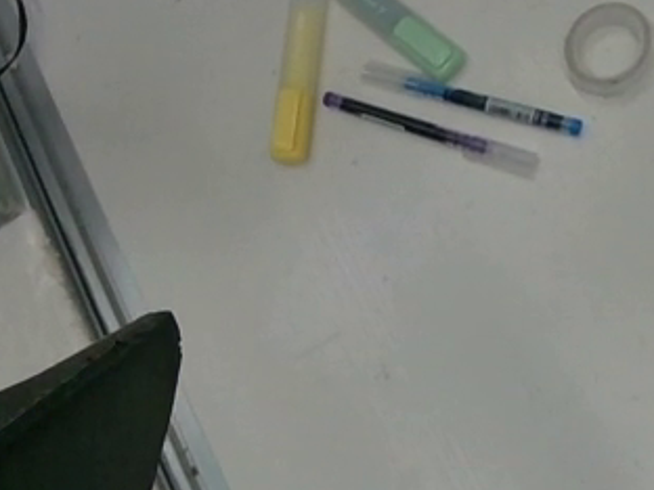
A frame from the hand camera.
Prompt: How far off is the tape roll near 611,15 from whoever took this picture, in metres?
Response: 0.482 m.

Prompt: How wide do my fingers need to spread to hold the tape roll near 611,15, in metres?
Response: It measures about 0.049 m.

